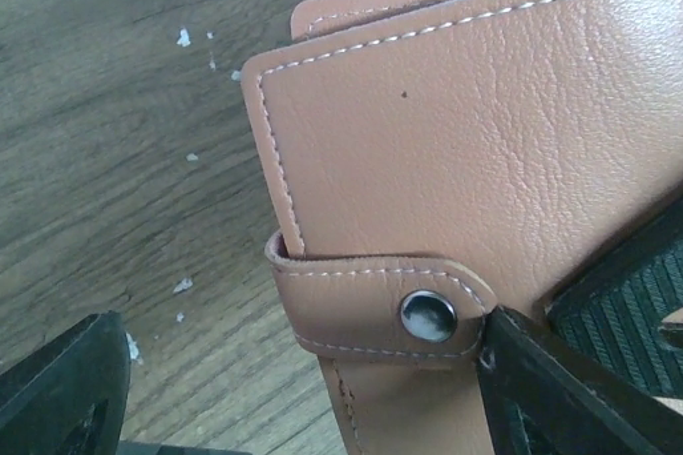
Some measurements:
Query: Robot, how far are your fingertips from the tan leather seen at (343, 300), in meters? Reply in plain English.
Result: Straight-line range from the fingertips to the tan leather seen at (343, 300): 0.011m.
